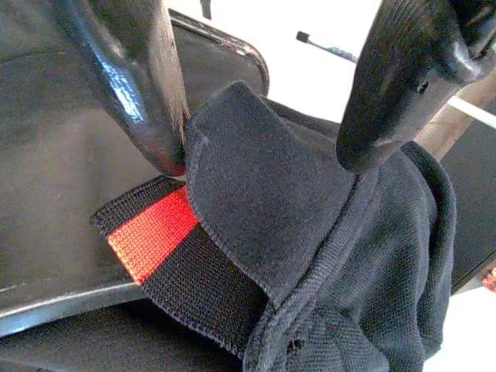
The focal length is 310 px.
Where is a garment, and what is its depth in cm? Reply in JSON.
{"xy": [308, 265], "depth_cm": 8.8}
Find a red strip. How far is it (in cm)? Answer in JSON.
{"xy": [143, 242], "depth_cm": 8.5}
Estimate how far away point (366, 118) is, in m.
0.08
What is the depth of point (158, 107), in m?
0.07
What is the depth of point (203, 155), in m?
0.09
